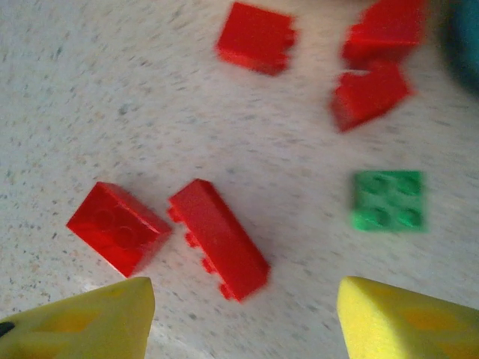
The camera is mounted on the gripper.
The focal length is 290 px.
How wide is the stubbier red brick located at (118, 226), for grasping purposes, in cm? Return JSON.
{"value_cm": 5.0}
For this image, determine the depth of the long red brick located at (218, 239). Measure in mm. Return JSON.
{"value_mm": 147}
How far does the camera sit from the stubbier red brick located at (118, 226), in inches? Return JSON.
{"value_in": 6.3}
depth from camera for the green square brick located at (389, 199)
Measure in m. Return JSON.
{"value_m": 0.147}
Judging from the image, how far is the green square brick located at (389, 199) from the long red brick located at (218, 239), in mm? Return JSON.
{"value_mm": 88}
